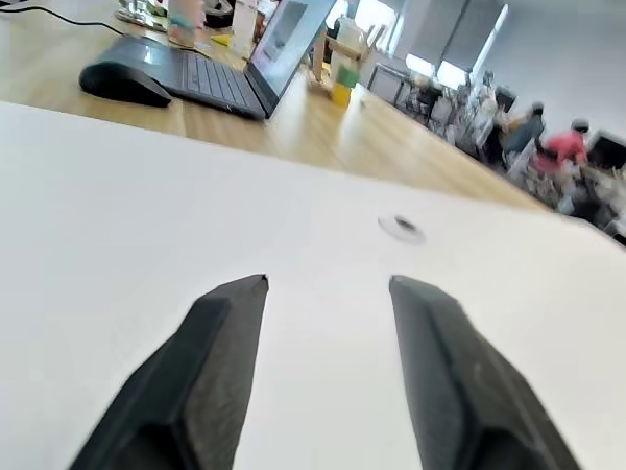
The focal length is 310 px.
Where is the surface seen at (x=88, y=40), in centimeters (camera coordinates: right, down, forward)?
(-34.0, -29.4, 49.8)

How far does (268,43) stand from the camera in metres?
0.65

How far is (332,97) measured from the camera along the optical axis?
0.81m

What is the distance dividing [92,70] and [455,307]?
0.44 m

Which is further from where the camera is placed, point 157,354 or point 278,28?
point 278,28

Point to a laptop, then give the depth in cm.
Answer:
(219, 81), 53.7 cm

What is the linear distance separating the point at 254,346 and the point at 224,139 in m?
0.33

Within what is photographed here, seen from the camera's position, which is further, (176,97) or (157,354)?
(176,97)

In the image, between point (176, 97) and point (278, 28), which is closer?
point (176, 97)

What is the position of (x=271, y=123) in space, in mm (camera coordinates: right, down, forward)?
(-61, -164, 479)

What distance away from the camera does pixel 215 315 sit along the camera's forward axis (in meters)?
0.07

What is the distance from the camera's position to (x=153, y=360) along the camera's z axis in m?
0.06

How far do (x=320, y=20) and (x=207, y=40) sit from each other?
1.820 feet

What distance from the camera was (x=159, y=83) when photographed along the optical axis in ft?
1.39

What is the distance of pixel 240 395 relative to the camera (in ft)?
0.24

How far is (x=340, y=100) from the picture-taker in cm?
80.2

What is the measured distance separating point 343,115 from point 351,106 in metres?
0.15

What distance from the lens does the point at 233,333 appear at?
0.233ft
